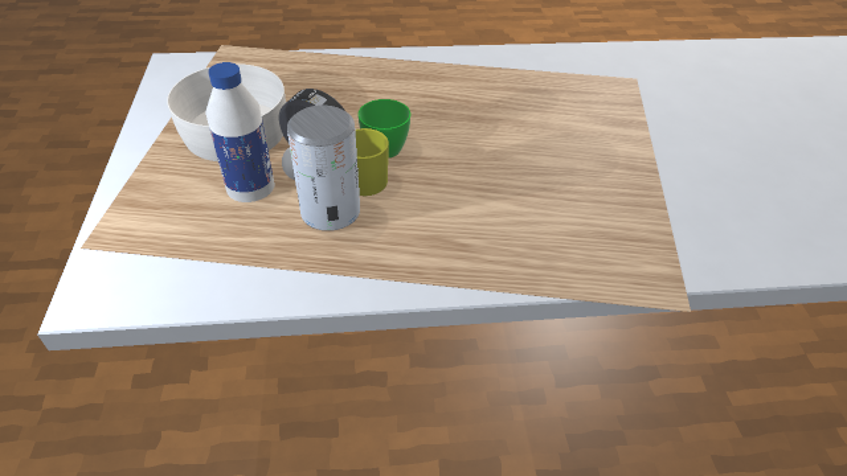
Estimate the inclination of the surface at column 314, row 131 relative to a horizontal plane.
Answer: 0 deg.
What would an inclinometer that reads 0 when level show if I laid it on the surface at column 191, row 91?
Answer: 86 deg.
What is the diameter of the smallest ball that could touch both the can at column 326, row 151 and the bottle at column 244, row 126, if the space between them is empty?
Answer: 2 inches.
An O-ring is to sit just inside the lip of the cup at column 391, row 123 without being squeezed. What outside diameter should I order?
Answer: 2 inches.
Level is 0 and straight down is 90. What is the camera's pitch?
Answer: 46 deg.
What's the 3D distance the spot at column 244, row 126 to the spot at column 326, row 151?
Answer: 4 inches.
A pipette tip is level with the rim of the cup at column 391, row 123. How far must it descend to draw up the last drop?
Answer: 2 inches.
